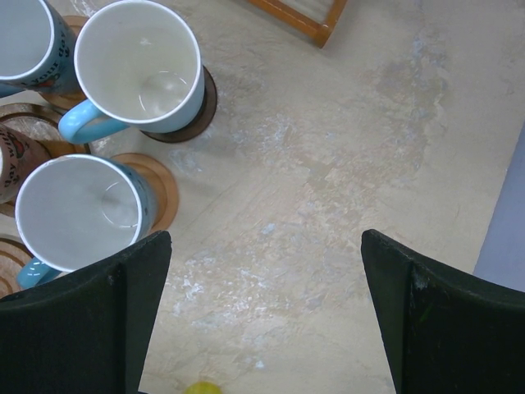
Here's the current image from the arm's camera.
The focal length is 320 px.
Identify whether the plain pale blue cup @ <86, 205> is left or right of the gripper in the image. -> Left
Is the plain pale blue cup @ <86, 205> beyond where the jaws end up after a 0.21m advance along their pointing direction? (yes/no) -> No
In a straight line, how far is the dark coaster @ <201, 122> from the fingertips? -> ~0.210m
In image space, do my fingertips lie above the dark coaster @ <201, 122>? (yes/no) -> No
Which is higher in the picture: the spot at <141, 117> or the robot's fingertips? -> The spot at <141, 117>
